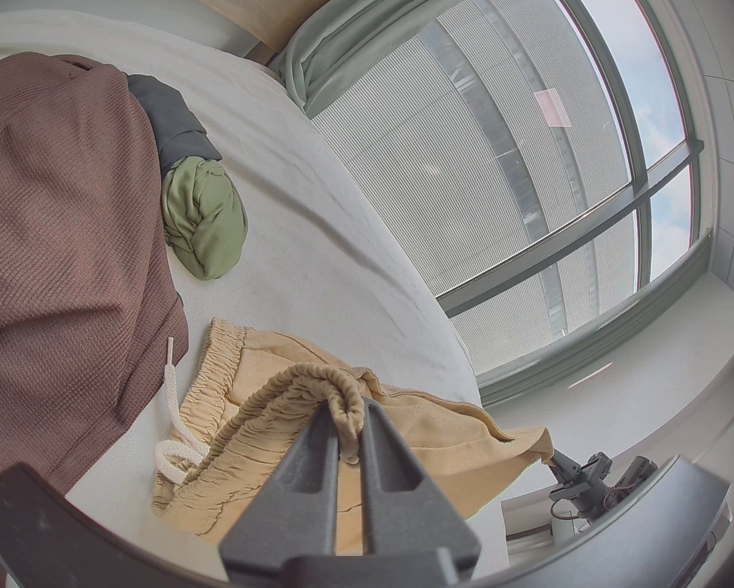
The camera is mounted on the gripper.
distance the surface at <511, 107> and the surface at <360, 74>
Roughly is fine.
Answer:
Around 30 inches.
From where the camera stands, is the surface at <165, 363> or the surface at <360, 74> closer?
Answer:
The surface at <165, 363>.
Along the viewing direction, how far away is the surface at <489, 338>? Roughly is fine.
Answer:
Around 62 inches.
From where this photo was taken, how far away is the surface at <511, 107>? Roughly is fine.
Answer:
Around 34 inches.
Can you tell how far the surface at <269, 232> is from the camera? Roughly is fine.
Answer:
Around 12 inches.
